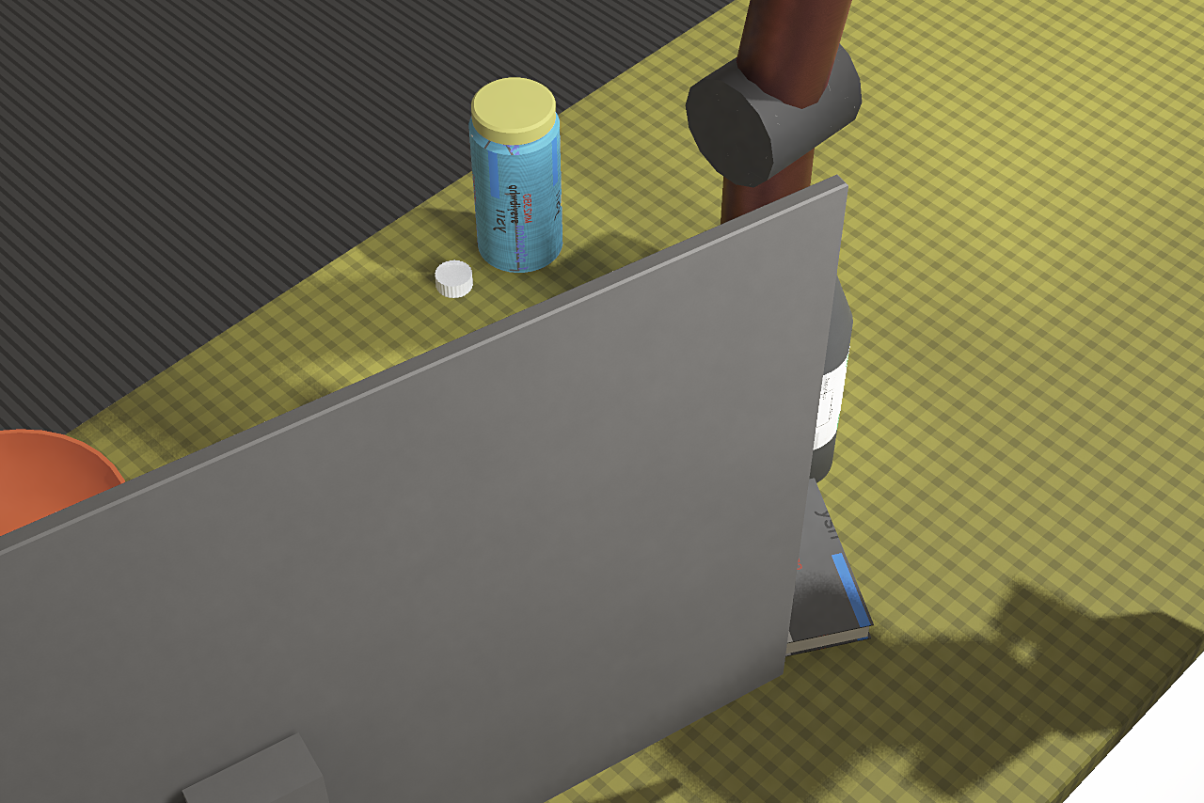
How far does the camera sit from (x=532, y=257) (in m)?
1.367

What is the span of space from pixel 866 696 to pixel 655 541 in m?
0.333

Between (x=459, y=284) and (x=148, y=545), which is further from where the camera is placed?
(x=459, y=284)

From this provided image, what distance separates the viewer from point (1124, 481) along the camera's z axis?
4.114 ft

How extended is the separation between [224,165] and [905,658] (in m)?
1.922

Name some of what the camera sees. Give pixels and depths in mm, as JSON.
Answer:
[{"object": "cap", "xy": [453, 278], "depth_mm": 1364}]

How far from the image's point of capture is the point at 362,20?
3072 mm

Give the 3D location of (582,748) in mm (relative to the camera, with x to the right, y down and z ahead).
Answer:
(-10, 183, 970)

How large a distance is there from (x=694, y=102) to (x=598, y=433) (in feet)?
1.575

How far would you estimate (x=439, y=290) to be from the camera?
1369 millimetres

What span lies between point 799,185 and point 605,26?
6.177 ft

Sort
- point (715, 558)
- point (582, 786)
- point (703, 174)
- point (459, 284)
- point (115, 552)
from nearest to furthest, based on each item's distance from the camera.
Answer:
point (115, 552) → point (715, 558) → point (582, 786) → point (459, 284) → point (703, 174)

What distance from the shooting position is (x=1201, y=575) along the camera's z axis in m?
1.203

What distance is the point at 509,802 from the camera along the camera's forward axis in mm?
967

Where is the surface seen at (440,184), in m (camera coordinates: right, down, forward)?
(-0.246, -0.331, 2.811)

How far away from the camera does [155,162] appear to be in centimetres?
284.6

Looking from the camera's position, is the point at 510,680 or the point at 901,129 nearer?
the point at 510,680

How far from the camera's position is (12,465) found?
1.241 meters
